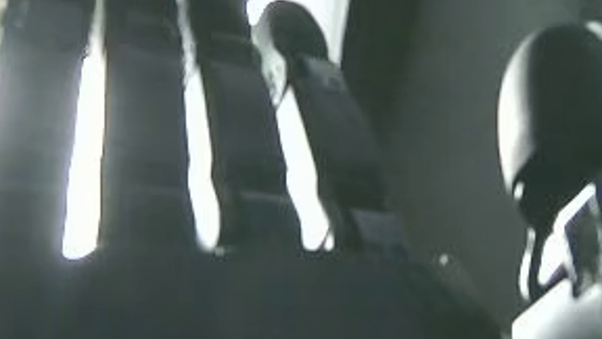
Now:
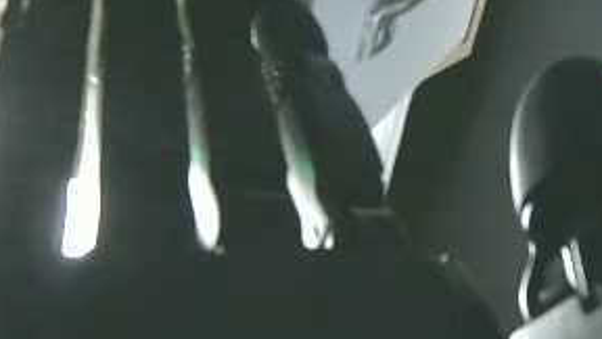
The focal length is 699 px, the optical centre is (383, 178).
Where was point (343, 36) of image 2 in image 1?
out of view
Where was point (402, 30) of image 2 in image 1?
out of view
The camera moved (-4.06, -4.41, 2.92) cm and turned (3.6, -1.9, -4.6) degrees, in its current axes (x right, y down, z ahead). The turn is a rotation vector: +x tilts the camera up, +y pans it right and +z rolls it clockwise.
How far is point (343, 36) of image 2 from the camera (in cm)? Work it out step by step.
Match in image 1: out of view, so can't triangulate
Estimated depth ≈ 22.4 cm
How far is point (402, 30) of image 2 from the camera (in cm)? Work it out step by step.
Match in image 1: out of view, so can't triangulate
Estimated depth ≈ 28.5 cm
